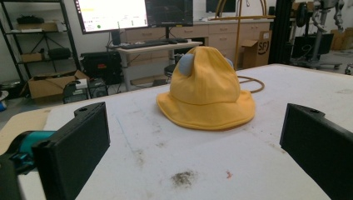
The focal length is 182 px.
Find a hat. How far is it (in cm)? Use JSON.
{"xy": [205, 91], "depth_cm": 30.5}
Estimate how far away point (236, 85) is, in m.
0.328
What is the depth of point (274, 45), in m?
1.399
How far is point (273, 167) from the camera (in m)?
0.219
